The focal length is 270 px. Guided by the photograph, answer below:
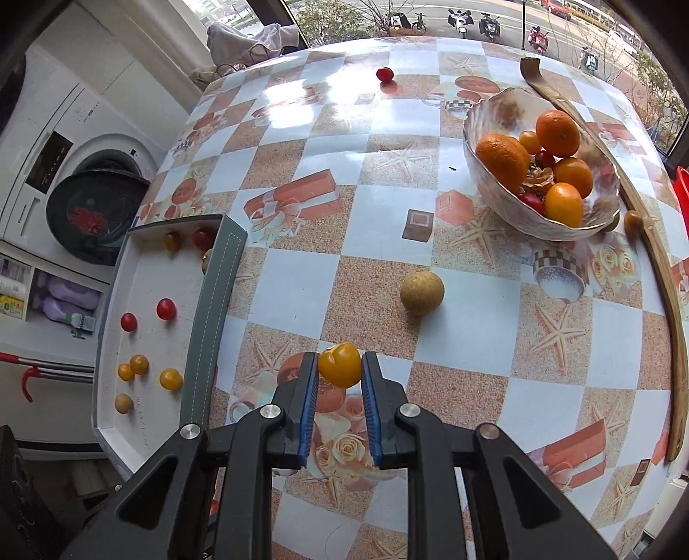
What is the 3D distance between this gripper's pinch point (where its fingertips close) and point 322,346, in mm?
55

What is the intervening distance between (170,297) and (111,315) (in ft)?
0.415

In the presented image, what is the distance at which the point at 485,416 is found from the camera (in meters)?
0.136

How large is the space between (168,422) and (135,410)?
77mm

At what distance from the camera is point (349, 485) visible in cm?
15.0

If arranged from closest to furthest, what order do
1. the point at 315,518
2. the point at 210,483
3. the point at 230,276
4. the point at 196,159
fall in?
the point at 210,483, the point at 315,518, the point at 230,276, the point at 196,159

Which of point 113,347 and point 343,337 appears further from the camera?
point 113,347

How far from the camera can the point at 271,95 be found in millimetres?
297

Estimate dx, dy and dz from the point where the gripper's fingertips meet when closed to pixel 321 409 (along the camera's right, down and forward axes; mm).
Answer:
(-13, 43, 42)

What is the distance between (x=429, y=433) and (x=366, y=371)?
0.137ft

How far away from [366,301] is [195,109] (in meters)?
0.532

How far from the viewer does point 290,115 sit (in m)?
0.265

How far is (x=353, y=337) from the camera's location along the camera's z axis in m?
0.177

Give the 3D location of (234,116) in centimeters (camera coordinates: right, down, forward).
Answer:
(-15.8, -27.2, 31.4)

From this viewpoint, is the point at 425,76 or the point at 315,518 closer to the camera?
the point at 315,518

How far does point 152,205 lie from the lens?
32.3cm

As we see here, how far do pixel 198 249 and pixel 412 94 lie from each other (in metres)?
0.281

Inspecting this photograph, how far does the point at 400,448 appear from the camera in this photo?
68 millimetres

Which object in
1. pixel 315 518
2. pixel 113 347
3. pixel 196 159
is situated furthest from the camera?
pixel 196 159

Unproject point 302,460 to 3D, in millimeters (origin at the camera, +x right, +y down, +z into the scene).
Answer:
(-10, 49, 67)

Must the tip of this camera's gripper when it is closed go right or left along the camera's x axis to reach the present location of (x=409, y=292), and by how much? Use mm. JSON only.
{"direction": "right", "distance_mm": 41}

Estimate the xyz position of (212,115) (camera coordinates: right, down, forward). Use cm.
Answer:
(-21.8, -31.1, 34.4)

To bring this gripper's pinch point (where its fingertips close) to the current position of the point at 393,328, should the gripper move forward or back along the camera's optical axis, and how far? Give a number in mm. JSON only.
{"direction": "forward", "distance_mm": 41}

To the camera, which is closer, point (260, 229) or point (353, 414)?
point (353, 414)

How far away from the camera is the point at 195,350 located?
182mm

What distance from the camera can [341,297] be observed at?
0.187m

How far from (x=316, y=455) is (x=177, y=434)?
12.8cm
